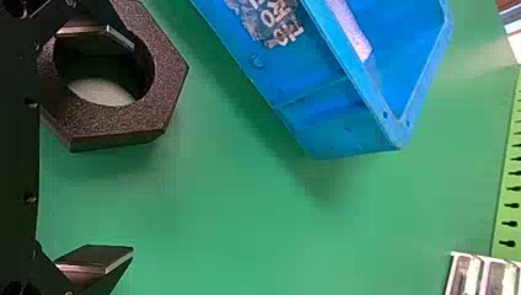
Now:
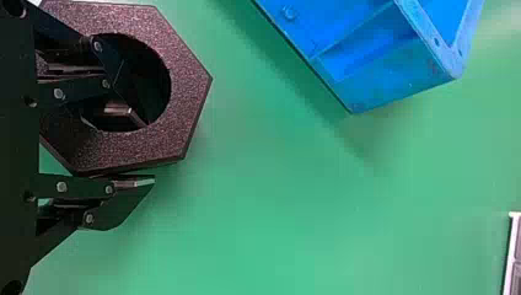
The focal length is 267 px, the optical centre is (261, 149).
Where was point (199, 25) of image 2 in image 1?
hidden
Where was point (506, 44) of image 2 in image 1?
[447, 100]
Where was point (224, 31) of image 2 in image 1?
hidden
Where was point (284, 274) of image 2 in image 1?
out of view
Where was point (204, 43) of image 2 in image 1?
hidden
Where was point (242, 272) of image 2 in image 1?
out of view
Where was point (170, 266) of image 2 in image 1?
out of view
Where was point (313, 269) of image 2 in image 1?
out of view
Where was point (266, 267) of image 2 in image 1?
out of view
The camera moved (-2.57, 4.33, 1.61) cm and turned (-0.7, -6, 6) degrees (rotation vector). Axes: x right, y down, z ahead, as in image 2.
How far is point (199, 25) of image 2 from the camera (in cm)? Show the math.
Match in image 1: hidden, so can't triangulate
Estimated depth ≈ 24.3 cm
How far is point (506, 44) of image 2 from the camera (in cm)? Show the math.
Match in image 1: (447, 100)
Lens distortion: small
Corrected for the turn = (447, 100) rotated by (0.7, 6, -6) degrees = (485, 70)
Parallax in y = 70 - 44 = 26 px
Pixels from centre = 70 - 149 = -79 px
Depth = (focal length · move down - pixels from centre · move ahead) / parallax = (267 · 4.33 - (-79) · 1.61) / 26 = (1156.11 - (-127.19)) / 26 = 1283.3 / 26 = 49.4 cm
